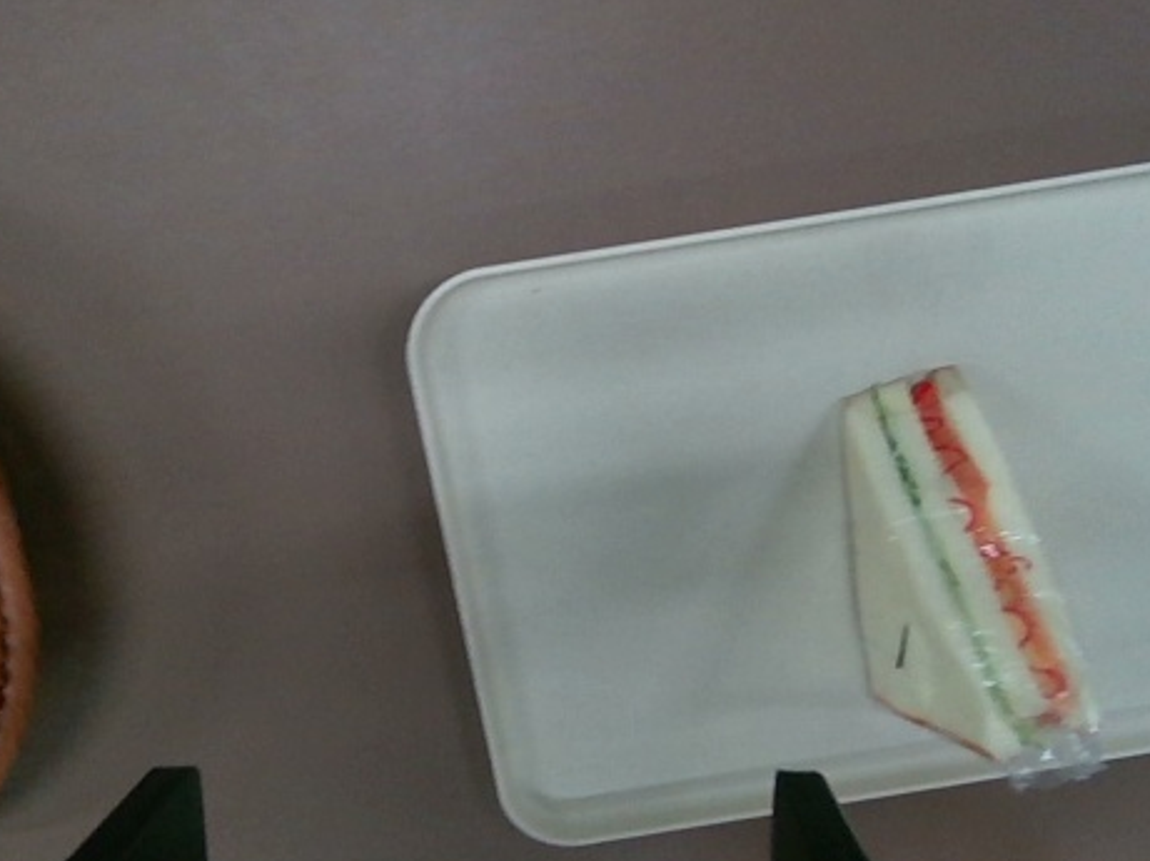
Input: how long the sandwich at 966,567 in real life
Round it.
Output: 15 centimeters end to end.
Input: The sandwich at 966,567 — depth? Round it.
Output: Roughly 35 centimeters from the viewpoint.
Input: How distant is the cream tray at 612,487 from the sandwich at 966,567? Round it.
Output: 14 centimeters or so.
